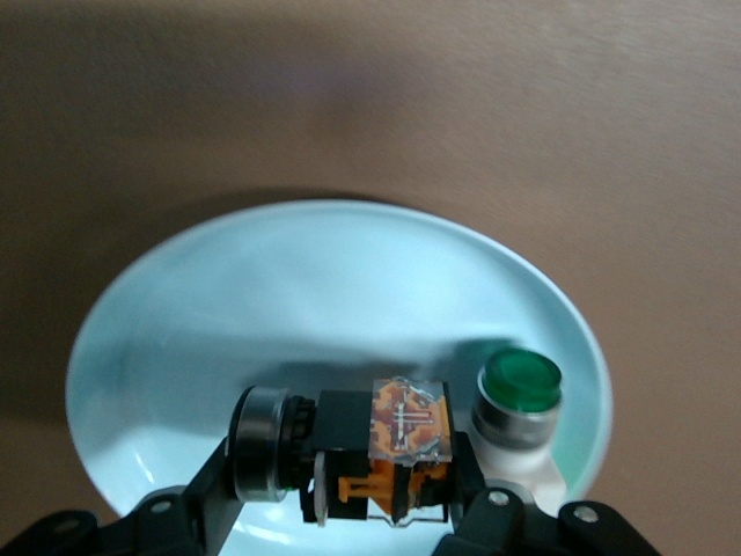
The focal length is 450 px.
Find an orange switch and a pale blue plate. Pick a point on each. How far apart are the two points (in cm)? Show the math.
Orange switch: at (395, 446), depth ≈ 12.7 cm
Pale blue plate: at (291, 289), depth ≈ 14.6 cm
Gap in the image plane ≈ 5.5 cm
Depth gap = 14.6 − 12.7 = 1.9 cm
Total distance = √(gap in the image plane² + depth gap²) = √(5.5² + 1.9²) = 5.8 cm
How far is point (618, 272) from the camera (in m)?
0.149
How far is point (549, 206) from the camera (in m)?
0.138
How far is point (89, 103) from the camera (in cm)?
12.2
